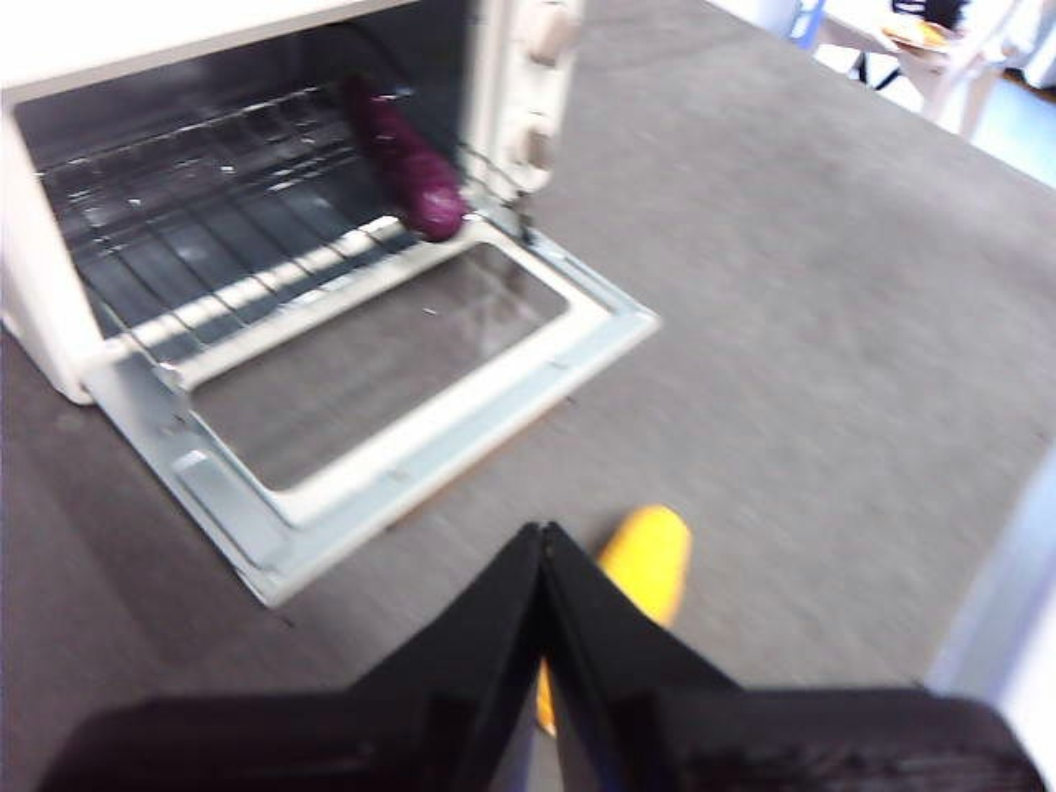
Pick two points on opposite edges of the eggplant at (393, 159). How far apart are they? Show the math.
Physical size ~ 3.6 cm
Edges: (375, 170), (425, 141)
Apparent size = sqrt((425 - 375)**2 + (170 - 141)**2) = 58 px
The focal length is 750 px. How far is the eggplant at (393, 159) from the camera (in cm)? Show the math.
Distance from the camera = focal length * physical size / apparent size = 750 * 3.6 / 58 = 46.6 cm
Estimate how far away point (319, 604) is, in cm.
37.9
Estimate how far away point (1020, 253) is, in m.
0.687
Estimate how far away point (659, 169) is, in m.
0.678
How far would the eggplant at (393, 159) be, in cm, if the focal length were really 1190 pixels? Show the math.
Distance from the camera = focal length * physical size / apparent size = 1190 * 3.6 / 58 = 73.9 cm
